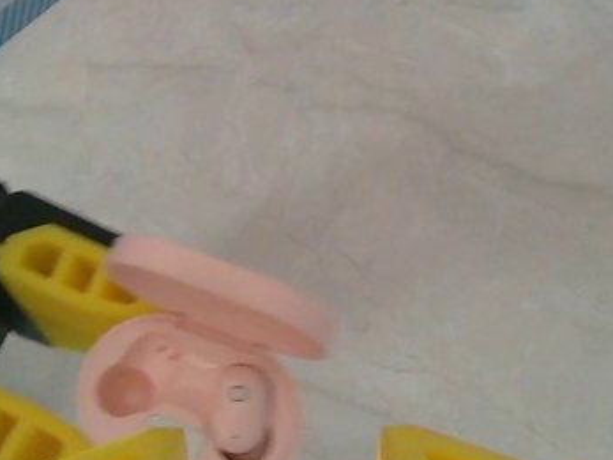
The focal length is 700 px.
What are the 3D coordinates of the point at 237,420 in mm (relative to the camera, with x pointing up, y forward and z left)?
(-46, 171, 17)

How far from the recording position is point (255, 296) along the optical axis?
0.156m

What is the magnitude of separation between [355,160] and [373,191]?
1.12 inches

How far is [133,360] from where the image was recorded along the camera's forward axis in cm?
18.4

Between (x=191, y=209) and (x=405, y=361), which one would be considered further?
(x=191, y=209)

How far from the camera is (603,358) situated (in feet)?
1.318

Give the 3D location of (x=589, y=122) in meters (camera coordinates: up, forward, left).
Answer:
(0.070, 0.460, -0.184)

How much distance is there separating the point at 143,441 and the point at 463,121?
16.86 inches

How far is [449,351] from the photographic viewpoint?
42.2 centimetres

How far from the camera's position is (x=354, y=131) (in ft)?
1.631

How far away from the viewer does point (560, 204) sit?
0.443 meters

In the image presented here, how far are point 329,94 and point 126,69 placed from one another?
181 mm

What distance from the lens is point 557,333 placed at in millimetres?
412

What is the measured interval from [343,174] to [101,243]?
30.3cm

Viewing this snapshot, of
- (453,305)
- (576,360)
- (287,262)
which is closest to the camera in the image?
(576,360)

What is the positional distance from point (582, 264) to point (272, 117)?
236mm

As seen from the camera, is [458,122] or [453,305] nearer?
[453,305]

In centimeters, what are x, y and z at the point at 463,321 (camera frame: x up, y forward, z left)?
(-5.4, 42.7, -9.4)

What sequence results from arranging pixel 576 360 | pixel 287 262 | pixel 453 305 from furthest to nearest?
pixel 287 262, pixel 453 305, pixel 576 360

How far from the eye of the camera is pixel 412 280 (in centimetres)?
44.4

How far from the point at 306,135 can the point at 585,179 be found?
0.621 feet

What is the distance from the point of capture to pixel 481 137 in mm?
473

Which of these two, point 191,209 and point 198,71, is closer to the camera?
point 191,209
